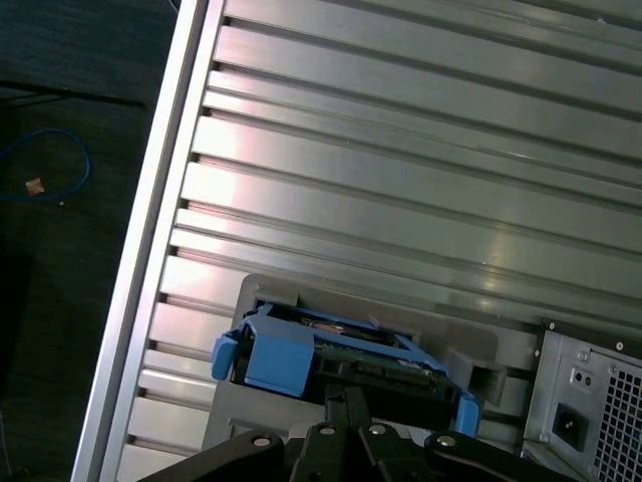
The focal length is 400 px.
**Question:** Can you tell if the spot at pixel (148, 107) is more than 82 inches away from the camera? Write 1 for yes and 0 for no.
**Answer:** 0

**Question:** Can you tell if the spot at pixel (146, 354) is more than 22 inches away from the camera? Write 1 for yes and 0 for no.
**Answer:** 0

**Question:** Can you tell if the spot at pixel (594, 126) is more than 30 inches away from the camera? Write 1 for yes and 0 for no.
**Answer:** 0

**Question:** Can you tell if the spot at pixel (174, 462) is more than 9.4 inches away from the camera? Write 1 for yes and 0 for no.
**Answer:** 1

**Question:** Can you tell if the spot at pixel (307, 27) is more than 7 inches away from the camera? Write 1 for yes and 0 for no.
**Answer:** 1

